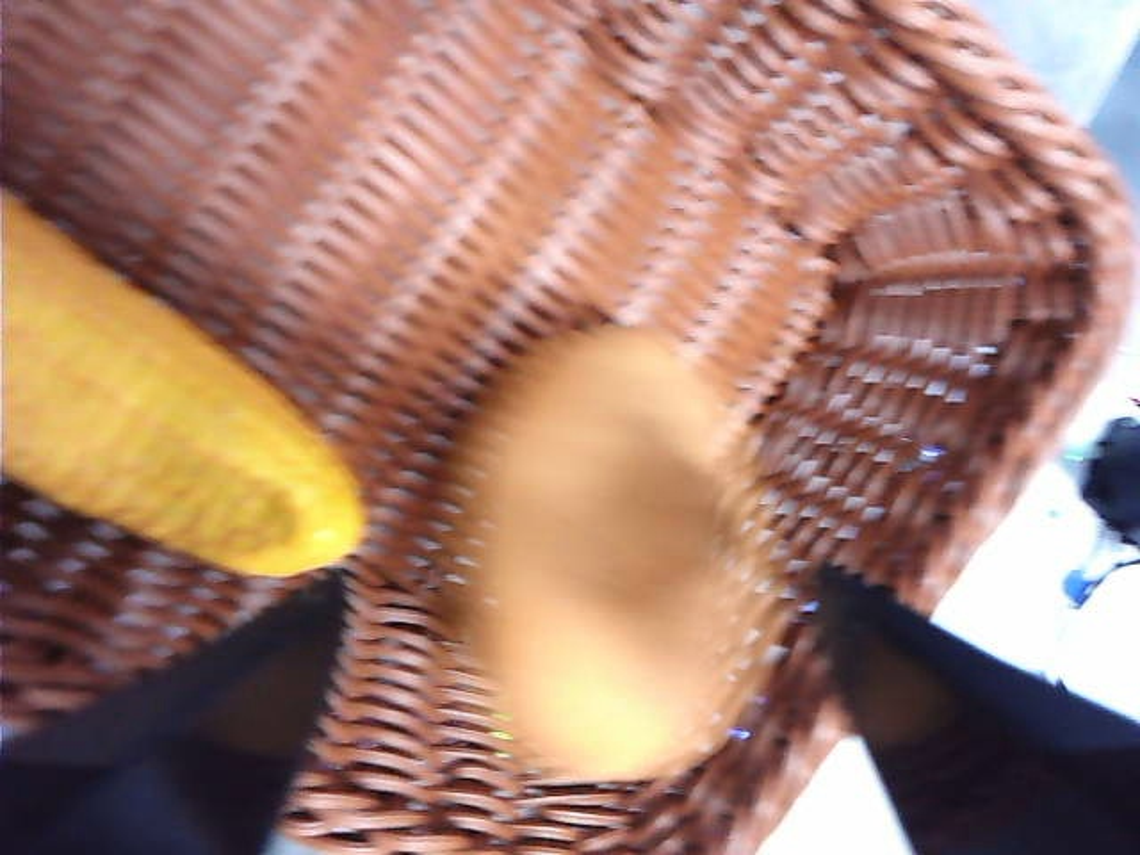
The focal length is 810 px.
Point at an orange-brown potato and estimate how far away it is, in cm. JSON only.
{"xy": [615, 553], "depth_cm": 19.7}
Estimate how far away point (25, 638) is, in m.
0.17
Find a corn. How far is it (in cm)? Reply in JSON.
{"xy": [161, 408], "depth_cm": 15.9}
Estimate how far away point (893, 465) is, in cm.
22.1
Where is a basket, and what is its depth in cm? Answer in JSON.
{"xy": [889, 268], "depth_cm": 23.1}
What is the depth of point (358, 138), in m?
0.18
